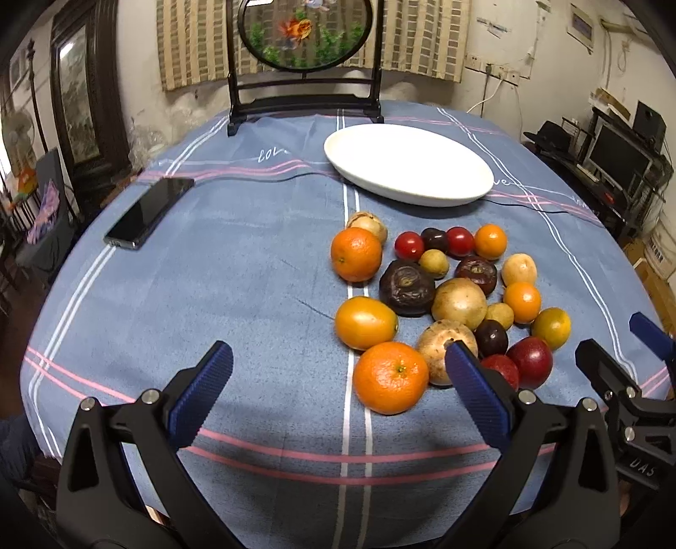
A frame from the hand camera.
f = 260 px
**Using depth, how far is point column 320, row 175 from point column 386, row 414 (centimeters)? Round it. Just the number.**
28

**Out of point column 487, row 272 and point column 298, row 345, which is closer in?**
point column 298, row 345

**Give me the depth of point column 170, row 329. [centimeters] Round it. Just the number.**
18

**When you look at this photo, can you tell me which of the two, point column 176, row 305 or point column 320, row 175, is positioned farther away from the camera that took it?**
point column 320, row 175

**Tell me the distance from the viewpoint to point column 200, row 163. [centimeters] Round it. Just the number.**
38

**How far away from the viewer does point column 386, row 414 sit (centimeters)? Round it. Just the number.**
14

